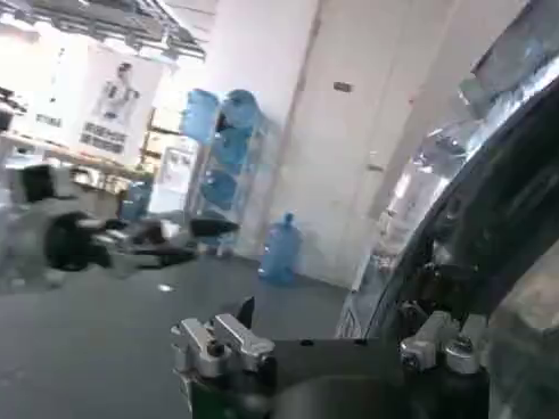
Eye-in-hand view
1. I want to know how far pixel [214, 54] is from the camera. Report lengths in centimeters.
I'd estimate 339.5 cm.
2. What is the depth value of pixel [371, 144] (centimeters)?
It's 307.9 cm away.
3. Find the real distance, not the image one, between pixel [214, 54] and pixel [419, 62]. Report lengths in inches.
Somewhere around 69.1 in.
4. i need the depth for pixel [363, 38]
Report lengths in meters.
Around 3.093 m.
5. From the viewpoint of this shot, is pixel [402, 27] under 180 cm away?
Nope
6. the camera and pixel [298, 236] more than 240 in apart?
Nope
